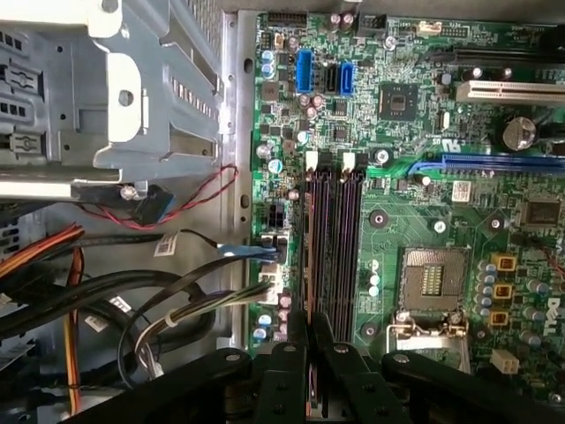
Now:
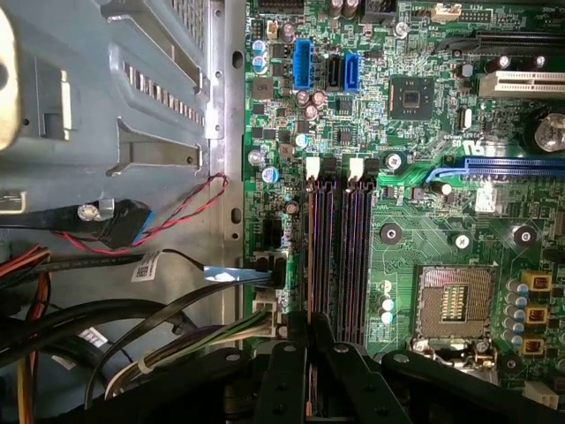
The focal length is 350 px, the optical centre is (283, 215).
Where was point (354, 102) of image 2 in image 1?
[348, 104]
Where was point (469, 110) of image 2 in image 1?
[447, 113]
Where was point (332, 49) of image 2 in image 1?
[330, 58]
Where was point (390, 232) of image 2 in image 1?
[378, 218]
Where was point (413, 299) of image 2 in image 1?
[397, 277]
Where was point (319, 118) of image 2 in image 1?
[318, 118]
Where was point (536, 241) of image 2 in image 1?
[504, 227]
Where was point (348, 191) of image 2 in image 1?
[342, 181]
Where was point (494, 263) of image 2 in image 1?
[468, 246]
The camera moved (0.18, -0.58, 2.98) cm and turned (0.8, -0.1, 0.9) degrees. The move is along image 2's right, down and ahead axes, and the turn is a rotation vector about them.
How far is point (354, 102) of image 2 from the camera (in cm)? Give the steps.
In image 1: (348, 104)
Lens distortion: small
Without the rotation = (348, 104) rotated by (-0.8, 0.1, -0.9) degrees = (347, 108)
Parallax in x = 347 − 354 = -7 px, too small to triangulate
Depth ≈ 18.0 cm
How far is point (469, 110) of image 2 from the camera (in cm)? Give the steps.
In image 1: (447, 113)
Lens distortion: small
Without the rotation = (447, 113) rotated by (-0.8, 0.1, -0.9) degrees = (446, 116)
Parallax in x = 446 − 469 = -23 px
Pixels from centre = 446 − 283 = 163 px
Depth = (focal length × move right − pixels from centre × move ahead) ÷ parallax = (350 × 0.18 − 163 × 2.98) ÷ (-23) = (63 − 485.74) ÷ (-23) = -422.74 ÷ (-23) = 18.4 cm
